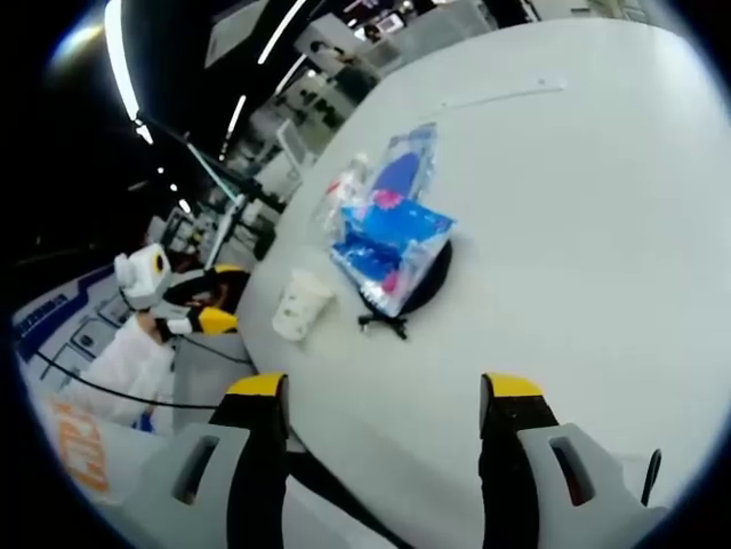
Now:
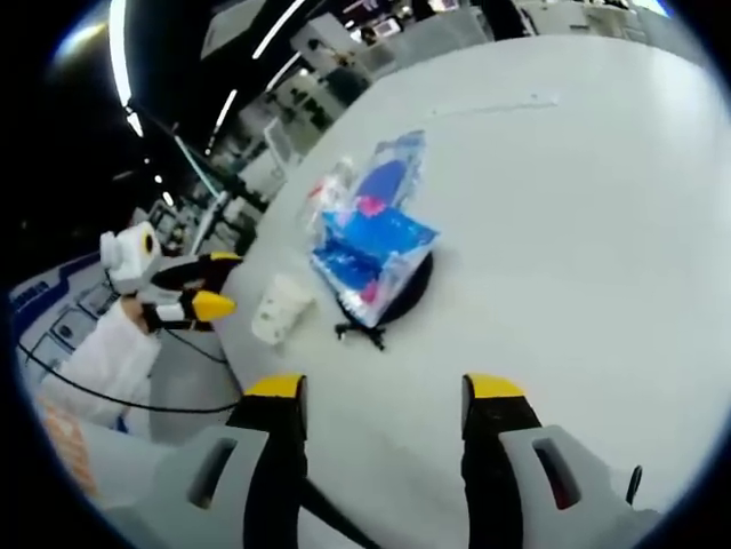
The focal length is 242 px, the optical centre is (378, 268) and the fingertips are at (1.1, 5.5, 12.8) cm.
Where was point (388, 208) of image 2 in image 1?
[405, 200]
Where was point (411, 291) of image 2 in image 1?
[431, 280]
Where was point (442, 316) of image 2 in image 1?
[462, 304]
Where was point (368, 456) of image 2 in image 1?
[390, 450]
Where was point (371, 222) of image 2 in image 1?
[389, 215]
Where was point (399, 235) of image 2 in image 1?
[416, 224]
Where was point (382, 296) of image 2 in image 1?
[402, 286]
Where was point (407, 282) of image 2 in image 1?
[427, 271]
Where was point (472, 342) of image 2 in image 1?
[491, 330]
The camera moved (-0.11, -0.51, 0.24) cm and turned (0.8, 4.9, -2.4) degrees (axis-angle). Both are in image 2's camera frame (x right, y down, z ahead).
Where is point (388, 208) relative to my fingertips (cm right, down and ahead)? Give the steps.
Match in image 1: (405, 200)
Lens distortion: small
With the camera's turn undone = (405, 200) rotated by (-0.8, -4.9, 2.4) degrees = (387, 205)
Parallax in y = 205 - 208 = -3 px, too small to triangulate
Estimated depth ≈ 26.6 cm
Right of the camera = (x - centre x) · depth / focal length = (388 - 378) · 26.6 / 242 = 1.1 cm
Down from the camera = (y - centre y) · depth / focal length = (208 - 268) · 26.6 / 242 = -6.6 cm
Offset = (right, down, depth) - fingertips = (1.1, -6.6, 26.6) - (1.1, 5.5, 12.8) = (0.0, -12.1, 13.8) cm
Would closing now pinch that exact spot? no
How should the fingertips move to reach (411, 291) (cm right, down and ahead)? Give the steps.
Match in image 1: (431, 280)
Lens distortion: small
With the camera's turn undone = (431, 280) rotated by (-0.8, -4.9, 2.4) degrees = (409, 285)
Parallax in y = 285 - 291 = -6 px, too small to triangulate
Estimated depth ≈ 21.1 cm
Right of the camera = (x - centre x) · depth / focal length = (411 - 378) · 21.1 / 242 = 2.9 cm
Down from the camera = (y - centre y) · depth / focal length = (291 - 268) · 21.1 / 242 = 2.0 cm
Offset = (right, down, depth) - fingertips = (2.9, 2.0, 21.1) - (1.1, 5.5, 12.8) = (1.8, -3.5, 8.3) cm
Would closing now pinch that exact spot? no
